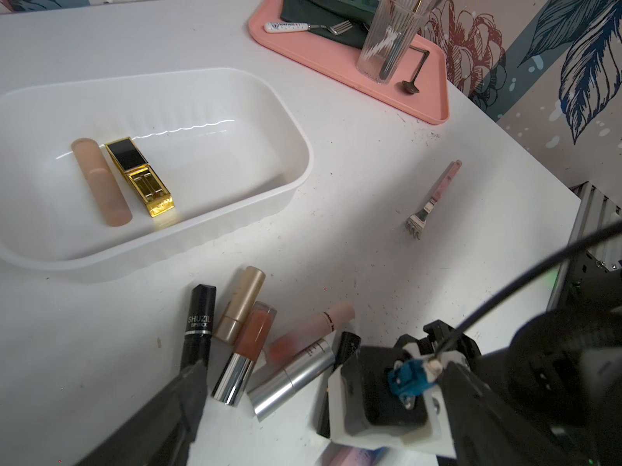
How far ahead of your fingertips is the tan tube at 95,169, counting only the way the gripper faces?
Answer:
Roughly 176 millimetres
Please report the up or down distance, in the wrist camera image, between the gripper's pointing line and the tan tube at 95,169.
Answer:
Up 24 millimetres
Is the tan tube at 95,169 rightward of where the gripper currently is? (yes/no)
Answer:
No
